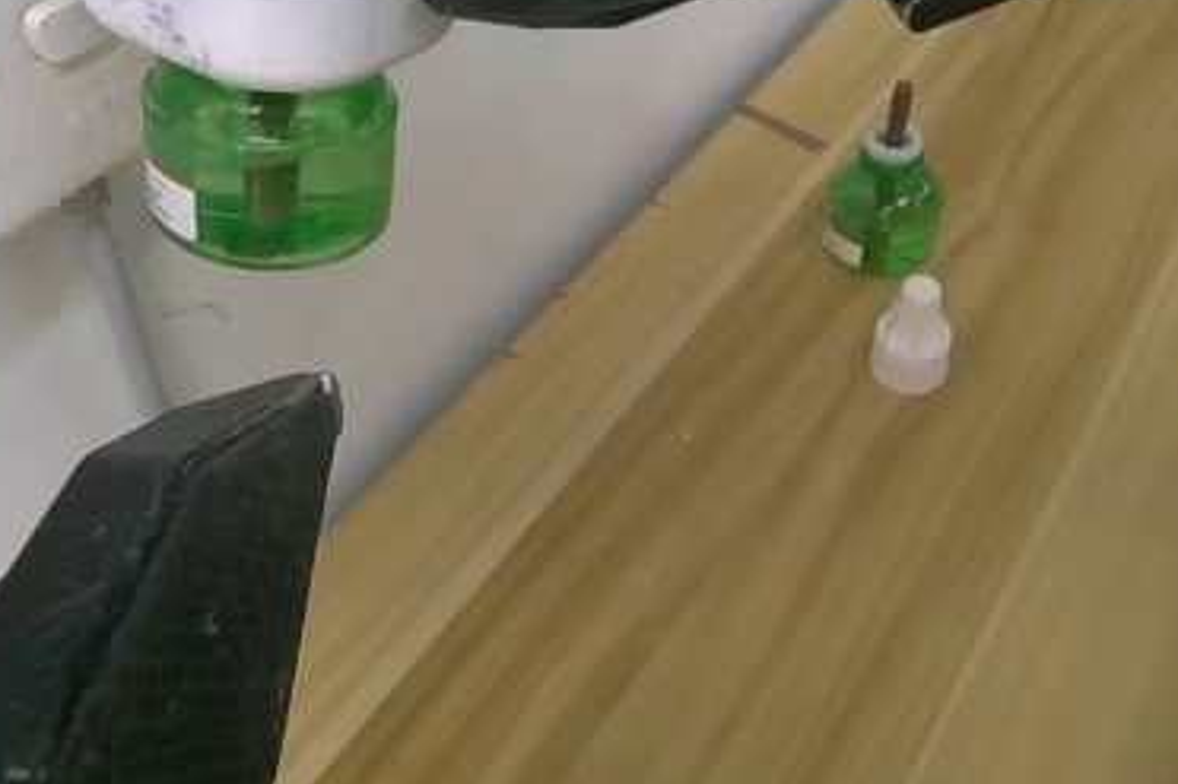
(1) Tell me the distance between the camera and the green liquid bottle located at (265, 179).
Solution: 0.195m
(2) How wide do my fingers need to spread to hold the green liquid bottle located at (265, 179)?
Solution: 0.038m
